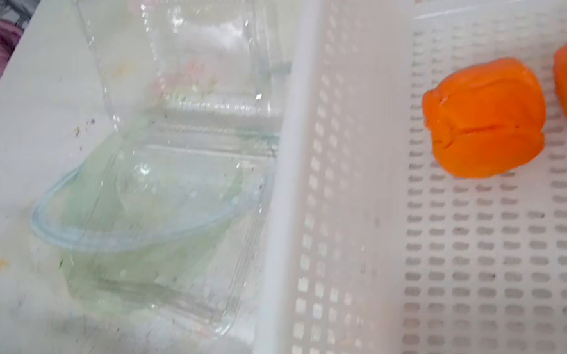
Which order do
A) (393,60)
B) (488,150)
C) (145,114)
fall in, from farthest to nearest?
(145,114) > (393,60) > (488,150)

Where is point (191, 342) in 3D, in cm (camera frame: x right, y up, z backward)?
(-6.5, -11.7, -34.1)

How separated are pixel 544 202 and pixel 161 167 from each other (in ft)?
1.072

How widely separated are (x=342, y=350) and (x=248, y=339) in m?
0.104

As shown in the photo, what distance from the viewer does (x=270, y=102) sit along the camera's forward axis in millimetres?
399

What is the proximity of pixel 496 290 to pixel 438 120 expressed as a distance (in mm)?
105

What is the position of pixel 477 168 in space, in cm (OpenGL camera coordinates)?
(11.9, 0.5, -24.7)

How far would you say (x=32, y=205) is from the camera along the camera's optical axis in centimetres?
48.4

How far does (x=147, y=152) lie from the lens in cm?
44.1

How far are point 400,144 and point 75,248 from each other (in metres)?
0.310

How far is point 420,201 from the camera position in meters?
0.292

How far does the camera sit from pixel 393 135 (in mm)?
314

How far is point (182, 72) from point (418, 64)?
0.731ft

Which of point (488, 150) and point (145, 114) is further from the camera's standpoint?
point (145, 114)

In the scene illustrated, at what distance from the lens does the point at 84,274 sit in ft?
1.367

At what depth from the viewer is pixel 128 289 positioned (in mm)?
388

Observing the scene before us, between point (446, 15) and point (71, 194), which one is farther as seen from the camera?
point (71, 194)

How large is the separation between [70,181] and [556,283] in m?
0.445

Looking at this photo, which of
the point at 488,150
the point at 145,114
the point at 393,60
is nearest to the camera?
the point at 488,150

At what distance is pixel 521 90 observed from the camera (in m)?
0.226

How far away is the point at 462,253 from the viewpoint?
26.4 centimetres

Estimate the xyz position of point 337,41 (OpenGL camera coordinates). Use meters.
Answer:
(0.036, 0.080, -0.272)
